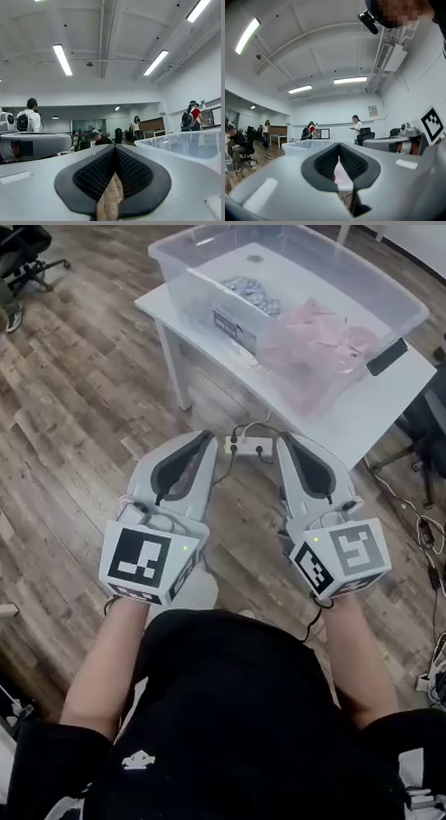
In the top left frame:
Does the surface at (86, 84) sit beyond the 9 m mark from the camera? Nope
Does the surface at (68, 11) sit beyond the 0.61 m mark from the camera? Yep
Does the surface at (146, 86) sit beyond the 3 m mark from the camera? Yep
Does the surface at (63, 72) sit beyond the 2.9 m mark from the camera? Yep
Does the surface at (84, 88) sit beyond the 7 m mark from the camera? Nope
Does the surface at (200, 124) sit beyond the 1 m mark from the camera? Yep
